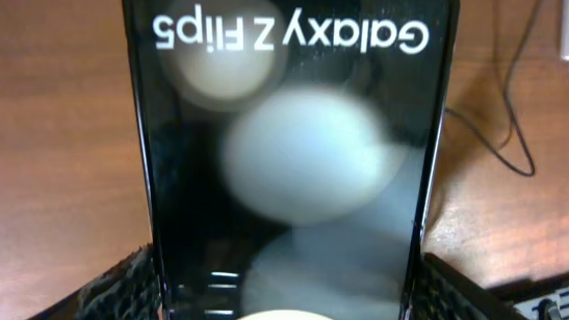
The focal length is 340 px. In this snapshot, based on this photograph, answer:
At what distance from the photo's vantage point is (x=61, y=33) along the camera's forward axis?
30.0cm

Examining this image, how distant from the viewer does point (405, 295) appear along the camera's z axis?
0.307 ft

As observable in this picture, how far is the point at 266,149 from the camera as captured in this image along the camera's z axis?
80mm

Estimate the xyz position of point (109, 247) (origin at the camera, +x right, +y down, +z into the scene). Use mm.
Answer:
(-172, 86, 337)

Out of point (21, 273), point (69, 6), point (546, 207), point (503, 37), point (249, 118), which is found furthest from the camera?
point (546, 207)

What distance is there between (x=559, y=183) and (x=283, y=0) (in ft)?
1.913

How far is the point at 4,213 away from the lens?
0.310m

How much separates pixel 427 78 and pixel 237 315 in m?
0.080

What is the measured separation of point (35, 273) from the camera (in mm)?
324

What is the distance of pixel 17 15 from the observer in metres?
0.290

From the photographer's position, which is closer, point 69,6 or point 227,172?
point 227,172

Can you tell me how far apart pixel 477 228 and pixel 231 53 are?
0.486m

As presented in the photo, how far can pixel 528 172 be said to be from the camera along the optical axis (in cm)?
46.5

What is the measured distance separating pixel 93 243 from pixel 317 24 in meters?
0.344

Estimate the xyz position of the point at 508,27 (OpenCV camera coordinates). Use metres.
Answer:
(0.289, -0.172, 0.421)

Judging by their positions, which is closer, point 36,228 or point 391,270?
point 391,270

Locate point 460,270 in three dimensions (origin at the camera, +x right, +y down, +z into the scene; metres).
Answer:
(0.241, 0.152, 0.458)

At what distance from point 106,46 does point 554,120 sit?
1.876ft

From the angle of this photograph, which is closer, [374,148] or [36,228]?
[374,148]

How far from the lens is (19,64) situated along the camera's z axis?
0.971ft

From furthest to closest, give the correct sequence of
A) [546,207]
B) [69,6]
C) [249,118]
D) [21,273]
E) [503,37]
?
1. [546,207]
2. [503,37]
3. [21,273]
4. [69,6]
5. [249,118]

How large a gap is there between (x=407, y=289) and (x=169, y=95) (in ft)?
0.262

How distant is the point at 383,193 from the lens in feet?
0.272
